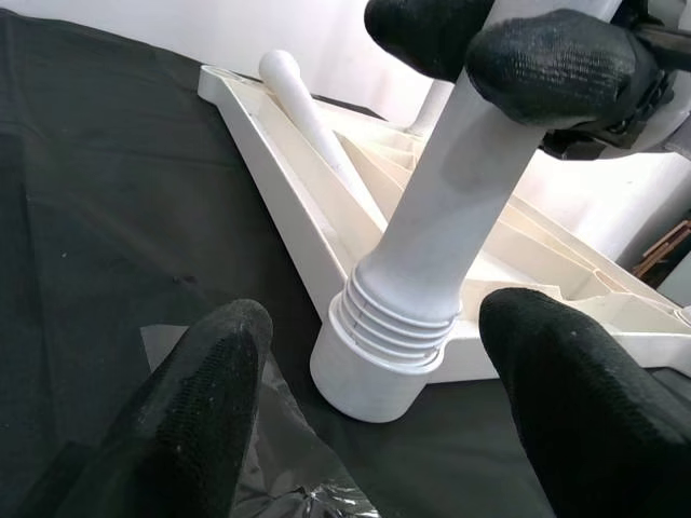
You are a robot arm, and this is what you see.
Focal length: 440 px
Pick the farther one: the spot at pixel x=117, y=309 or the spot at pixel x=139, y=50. the spot at pixel x=139, y=50
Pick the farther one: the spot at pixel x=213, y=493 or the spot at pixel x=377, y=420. the spot at pixel x=377, y=420
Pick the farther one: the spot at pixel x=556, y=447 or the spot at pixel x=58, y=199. the spot at pixel x=58, y=199
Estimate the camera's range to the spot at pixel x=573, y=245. 47.0 centimetres
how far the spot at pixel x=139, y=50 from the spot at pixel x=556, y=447 72.1 centimetres
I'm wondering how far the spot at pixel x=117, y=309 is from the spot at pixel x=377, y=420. 13.1 centimetres
